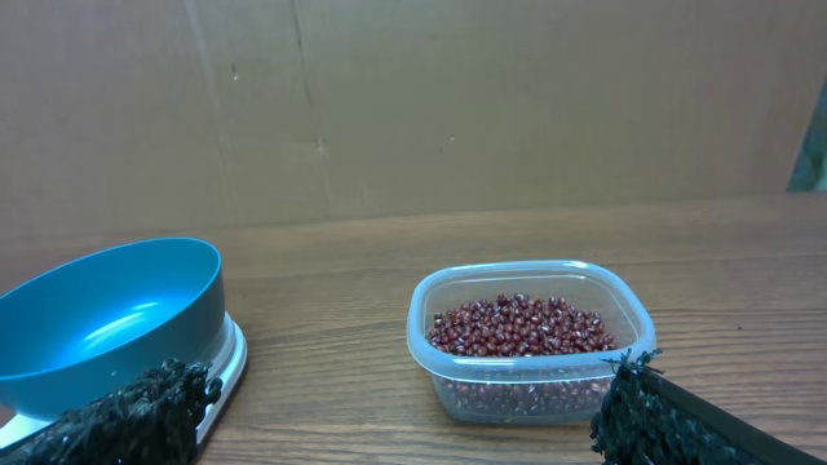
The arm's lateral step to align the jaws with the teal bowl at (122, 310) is 26.2 cm left.
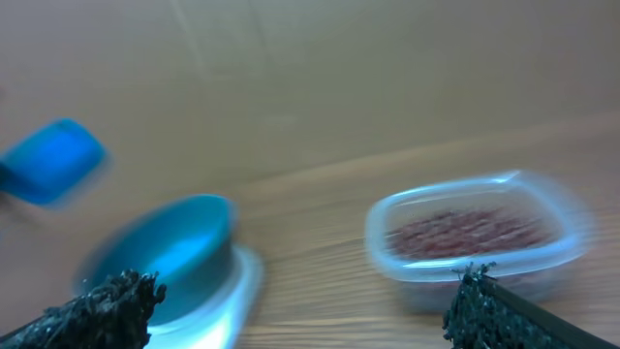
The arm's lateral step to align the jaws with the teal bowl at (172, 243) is 18.1 cm left.
